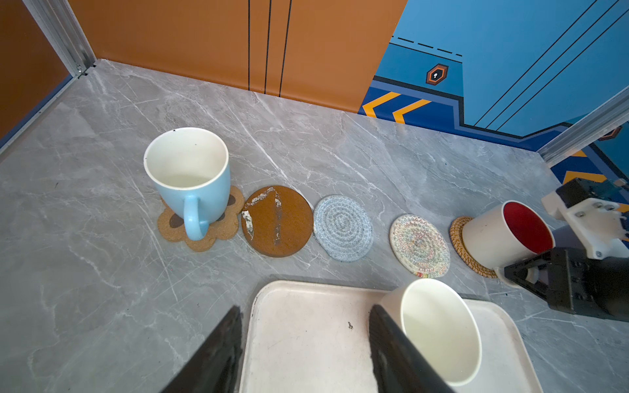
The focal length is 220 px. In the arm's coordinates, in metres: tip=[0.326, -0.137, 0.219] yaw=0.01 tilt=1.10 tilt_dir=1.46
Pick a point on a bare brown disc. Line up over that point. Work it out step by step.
Bare brown disc: pixel (277, 221)
Going straight down, the gripper lands at: (263, 346)
Offset right in the image ≈ 0.005 m
Offset up in the image ≈ 0.146 m
Image right, in the arm's axes = (cos(yaw), sin(yaw)) = (cos(0.01), sin(0.01)) = (1.000, 0.010)
Image up, in the arm's axes = (-sin(yaw), cos(yaw)) = (-0.010, 1.000)
Move = offset right × image right + offset up × image up = 0.005 × (1.000, 0.010) + 0.146 × (-0.010, 1.000) = (0.004, 0.146) m
Goal = tip + move = (0.326, -0.137) + (0.004, 0.146) = (0.330, 0.009) m
Distance to move = √(0.004² + 0.146²) = 0.146 m
Lined up already (within 0.02 m)? 0.146 ≥ 0.02, so no
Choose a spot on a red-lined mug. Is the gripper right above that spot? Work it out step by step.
Red-lined mug: pixel (500, 238)
Going straight down, the gripper lands at: (263, 346)
Offset right in the image ≈ 0.327 m
Offset up in the image ≈ 0.121 m
Image right, in the arm's axes = (cos(yaw), sin(yaw)) = (cos(0.01), sin(0.01)) = (1.000, 0.010)
Image up, in the arm's axes = (-sin(yaw), cos(yaw)) = (-0.010, 1.000)
Move = offset right × image right + offset up × image up = 0.327 × (1.000, 0.010) + 0.121 × (-0.010, 1.000) = (0.326, 0.124) m
Goal = tip + move = (0.326, -0.137) + (0.326, 0.124) = (0.652, -0.013) m
Distance to move = √(0.326² + 0.124²) = 0.349 m
Lined up (within 0.02 m)? 0.349 ≥ 0.02, so no
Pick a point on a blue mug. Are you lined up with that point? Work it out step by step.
Blue mug: pixel (190, 177)
Going straight down, the gripper lands at: (263, 346)
Offset right in the image ≈ -0.120 m
Offset up in the image ≈ 0.179 m
Image right, in the arm's axes = (cos(yaw), sin(yaw)) = (cos(0.01), sin(0.01)) = (1.000, 0.010)
Image up, in the arm's axes = (-sin(yaw), cos(yaw)) = (-0.010, 1.000)
Move = offset right × image right + offset up × image up = -0.120 × (1.000, 0.010) + 0.179 × (-0.010, 1.000) = (-0.122, 0.178) m
Goal = tip + move = (0.326, -0.137) + (-0.122, 0.178) = (0.204, 0.041) m
Distance to move = √((-0.122)² + 0.178²) = 0.216 m
Lined up (within 0.02 m)? 0.216 ≥ 0.02, so no
